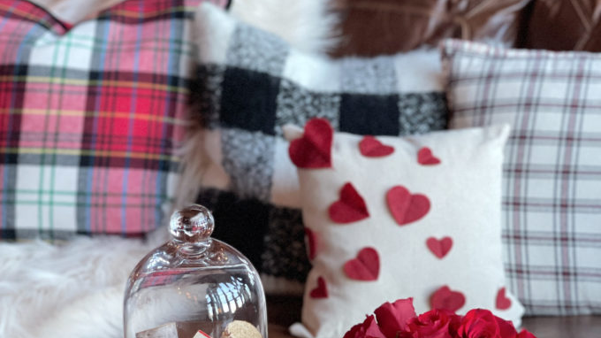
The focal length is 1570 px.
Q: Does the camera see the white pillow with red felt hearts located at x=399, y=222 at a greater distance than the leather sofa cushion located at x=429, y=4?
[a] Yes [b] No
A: b
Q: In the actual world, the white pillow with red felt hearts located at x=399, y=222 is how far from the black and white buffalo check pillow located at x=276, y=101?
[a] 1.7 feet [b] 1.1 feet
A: b
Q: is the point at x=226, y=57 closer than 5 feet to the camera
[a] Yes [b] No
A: b
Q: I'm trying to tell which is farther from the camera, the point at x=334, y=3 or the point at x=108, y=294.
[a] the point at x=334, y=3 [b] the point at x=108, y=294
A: a
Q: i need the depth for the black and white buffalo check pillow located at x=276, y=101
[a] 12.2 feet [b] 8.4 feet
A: b
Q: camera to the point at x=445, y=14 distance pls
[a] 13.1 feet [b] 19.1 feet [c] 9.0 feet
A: c
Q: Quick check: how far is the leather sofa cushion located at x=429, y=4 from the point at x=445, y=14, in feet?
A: 0.1 feet
